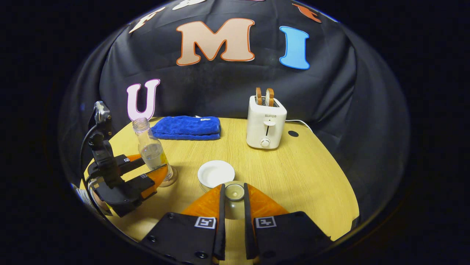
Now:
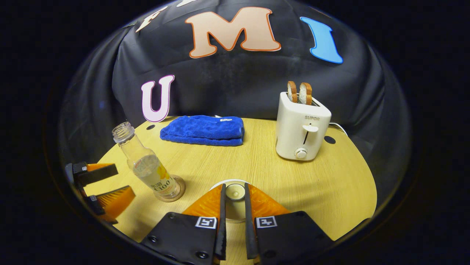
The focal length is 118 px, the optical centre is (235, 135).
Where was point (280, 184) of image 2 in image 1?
[251, 165]
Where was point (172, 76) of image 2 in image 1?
[158, 80]
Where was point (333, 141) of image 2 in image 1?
[296, 134]
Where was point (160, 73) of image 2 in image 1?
[146, 77]
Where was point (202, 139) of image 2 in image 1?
[187, 135]
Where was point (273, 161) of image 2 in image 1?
[244, 150]
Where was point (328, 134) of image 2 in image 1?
[292, 129]
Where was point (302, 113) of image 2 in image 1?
[264, 113]
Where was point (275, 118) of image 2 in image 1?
[246, 117]
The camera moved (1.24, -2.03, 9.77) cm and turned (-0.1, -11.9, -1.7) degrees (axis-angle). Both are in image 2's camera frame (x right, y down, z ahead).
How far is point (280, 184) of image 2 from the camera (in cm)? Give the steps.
Same point in image 1: (251, 165)
Lens distortion: too large to triangulate
Estimated depth ~ 24.3 cm
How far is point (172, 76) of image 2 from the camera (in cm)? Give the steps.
Same point in image 1: (158, 80)
Lens distortion: too large to triangulate
Estimated depth ~ 47.2 cm
